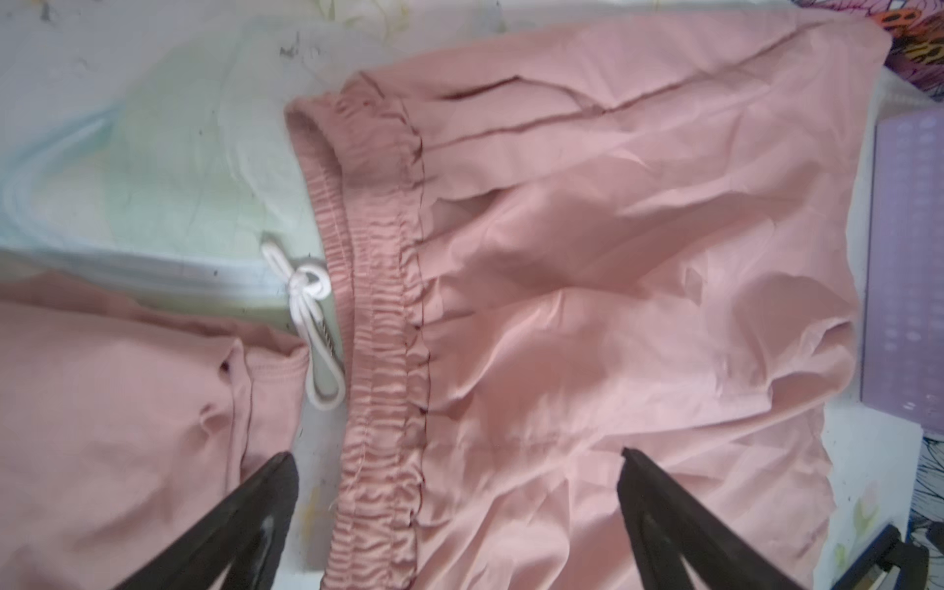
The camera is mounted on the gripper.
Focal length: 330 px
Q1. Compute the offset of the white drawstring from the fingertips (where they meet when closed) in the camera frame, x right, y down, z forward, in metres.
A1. (-0.087, -0.053, 0.096)

